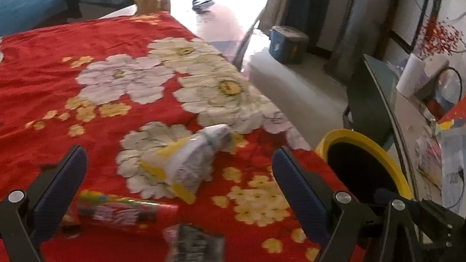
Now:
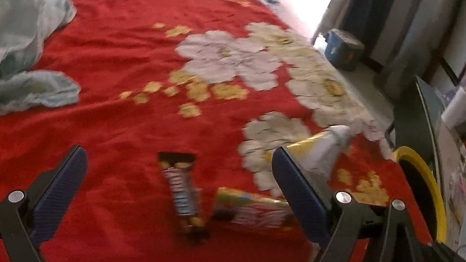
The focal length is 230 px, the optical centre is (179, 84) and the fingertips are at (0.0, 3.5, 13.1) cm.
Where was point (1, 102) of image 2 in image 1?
out of view
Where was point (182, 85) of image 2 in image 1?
[74, 109]
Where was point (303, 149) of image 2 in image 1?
[169, 153]
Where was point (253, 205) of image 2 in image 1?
[107, 204]
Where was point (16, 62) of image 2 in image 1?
out of view
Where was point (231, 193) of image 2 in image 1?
[91, 194]
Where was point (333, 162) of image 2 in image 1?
[205, 162]
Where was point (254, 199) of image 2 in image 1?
[110, 199]
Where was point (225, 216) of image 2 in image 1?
[86, 214]
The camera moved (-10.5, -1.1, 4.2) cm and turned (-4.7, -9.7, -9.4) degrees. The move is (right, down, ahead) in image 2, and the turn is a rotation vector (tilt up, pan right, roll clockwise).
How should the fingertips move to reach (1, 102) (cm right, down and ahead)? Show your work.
Match in image 1: out of view, so can't triangulate
Depth by eye ≈ 21.9 cm
Right of the camera ≈ -21.9 cm
Down from the camera ≈ 2.2 cm
Offset = (right, down, depth) - fingertips = (-21.9, 2.2, 21.9) - (0.0, 3.5, 13.1) = (-21.9, -1.3, 8.8) cm
Between the fingers? no
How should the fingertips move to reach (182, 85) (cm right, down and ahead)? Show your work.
Match in image 1: (74, 109)
Lens distortion: too large to triangulate
Depth by eye ≈ 28.8 cm
Right of the camera = (x - centre x) · depth / focal length = (182 - 179) · 28.8 / 230 = 0.4 cm
Down from the camera = (y - centre y) · depth / focal length = (85 - 84) · 28.8 / 230 = 0.1 cm
Offset = (right, down, depth) - fingertips = (0.4, 0.1, 28.8) - (0.0, 3.5, 13.1) = (0.4, -3.4, 15.7) cm
Between the fingers? no
